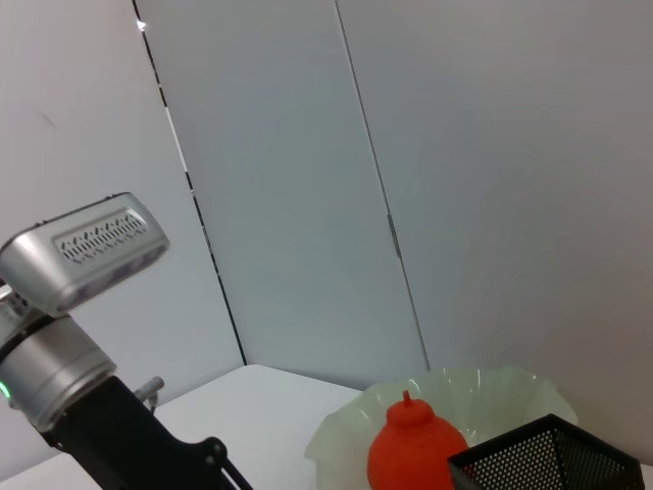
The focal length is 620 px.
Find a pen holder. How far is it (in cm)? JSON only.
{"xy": [551, 458], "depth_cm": 35.9}
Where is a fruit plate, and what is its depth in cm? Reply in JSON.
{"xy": [480, 394], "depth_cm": 58.1}
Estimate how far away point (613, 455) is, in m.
0.319
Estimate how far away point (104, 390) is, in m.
0.334
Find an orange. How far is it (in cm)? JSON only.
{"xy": [413, 450], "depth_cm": 47.8}
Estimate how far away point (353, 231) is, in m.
0.693
